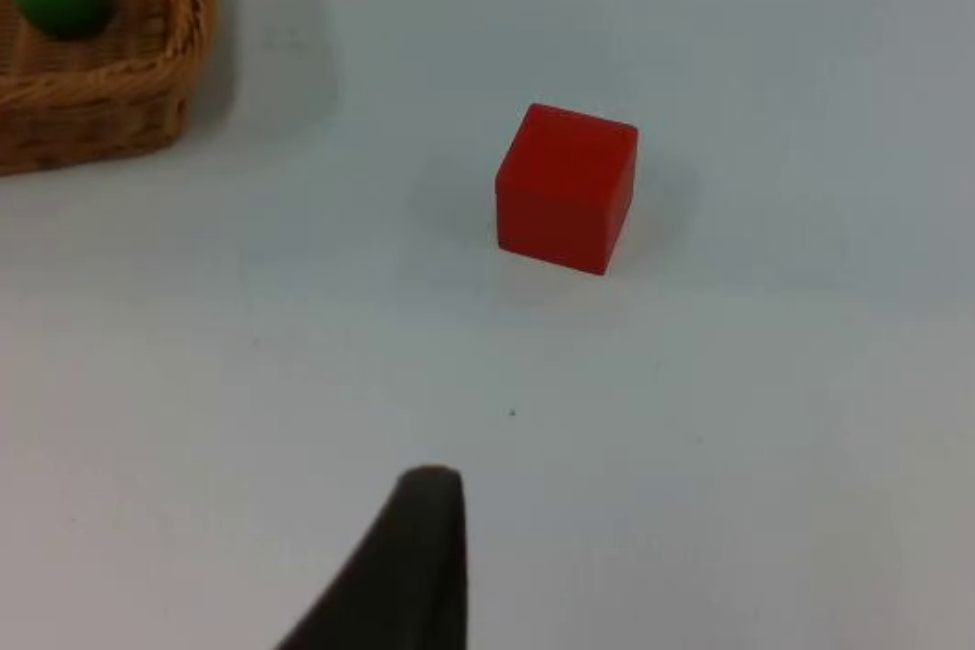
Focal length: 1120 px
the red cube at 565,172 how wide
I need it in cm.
5.8 cm
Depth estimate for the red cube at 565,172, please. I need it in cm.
45.8 cm
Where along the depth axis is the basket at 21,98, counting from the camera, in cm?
46.8 cm
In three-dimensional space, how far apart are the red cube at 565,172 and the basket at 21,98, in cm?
22.6 cm
